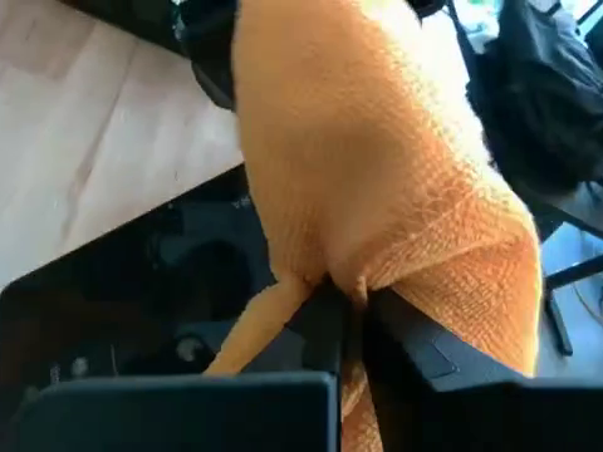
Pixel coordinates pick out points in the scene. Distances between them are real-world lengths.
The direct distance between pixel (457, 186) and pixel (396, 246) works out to 19 millimetres.
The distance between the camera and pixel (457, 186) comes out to 88 millimetres.
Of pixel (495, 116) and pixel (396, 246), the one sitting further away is pixel (495, 116).
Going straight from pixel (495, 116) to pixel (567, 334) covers 1632 millimetres.
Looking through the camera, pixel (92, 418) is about 36 millimetres away.
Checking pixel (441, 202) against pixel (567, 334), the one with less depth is pixel (441, 202).
